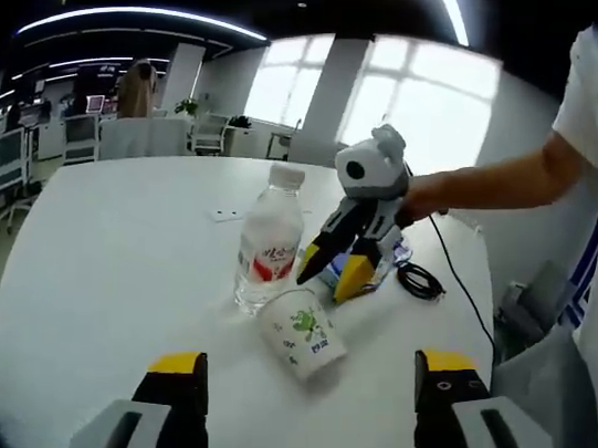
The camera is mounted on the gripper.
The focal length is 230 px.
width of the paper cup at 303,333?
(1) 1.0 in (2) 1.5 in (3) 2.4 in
3
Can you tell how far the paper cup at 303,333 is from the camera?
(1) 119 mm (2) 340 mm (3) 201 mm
3
